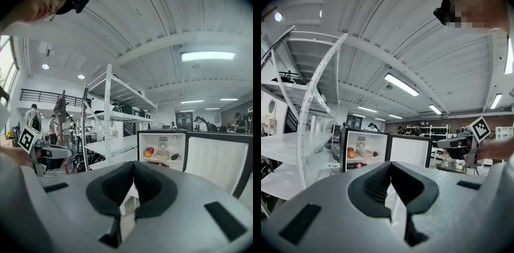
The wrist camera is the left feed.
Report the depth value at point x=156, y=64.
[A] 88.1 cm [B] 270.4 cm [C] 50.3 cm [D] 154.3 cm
[D]
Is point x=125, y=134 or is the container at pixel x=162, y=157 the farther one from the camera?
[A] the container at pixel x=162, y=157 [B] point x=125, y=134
[B]
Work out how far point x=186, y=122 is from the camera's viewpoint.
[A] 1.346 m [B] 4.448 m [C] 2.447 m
[B]
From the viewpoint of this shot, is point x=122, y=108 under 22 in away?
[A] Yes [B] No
[B]
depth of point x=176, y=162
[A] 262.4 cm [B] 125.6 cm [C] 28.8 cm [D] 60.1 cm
[D]
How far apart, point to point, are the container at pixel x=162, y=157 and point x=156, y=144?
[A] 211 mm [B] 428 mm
[A]
